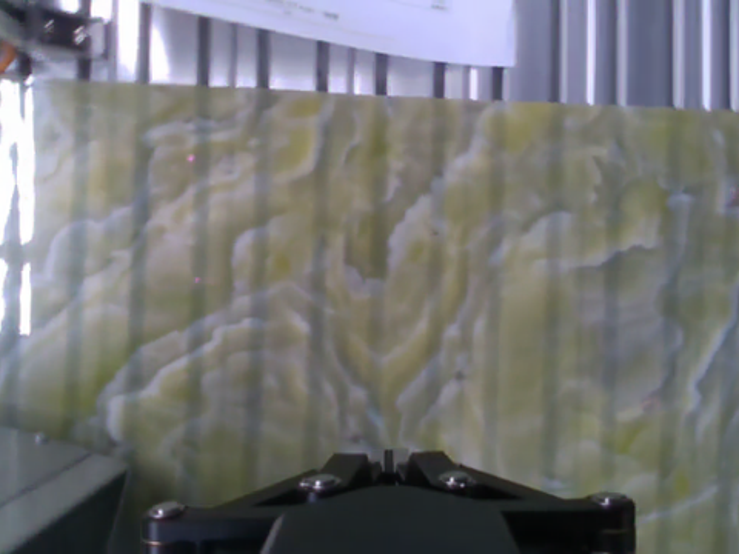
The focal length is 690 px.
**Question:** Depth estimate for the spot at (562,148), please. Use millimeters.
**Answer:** 471 mm

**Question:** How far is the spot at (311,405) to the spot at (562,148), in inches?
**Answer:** 9.6 in

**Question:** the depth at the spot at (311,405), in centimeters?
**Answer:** 47.2 cm

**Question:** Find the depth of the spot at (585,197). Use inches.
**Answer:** 18.5 in

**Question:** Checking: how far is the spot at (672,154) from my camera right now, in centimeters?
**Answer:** 46.9 cm

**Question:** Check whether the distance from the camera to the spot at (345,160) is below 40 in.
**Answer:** Yes

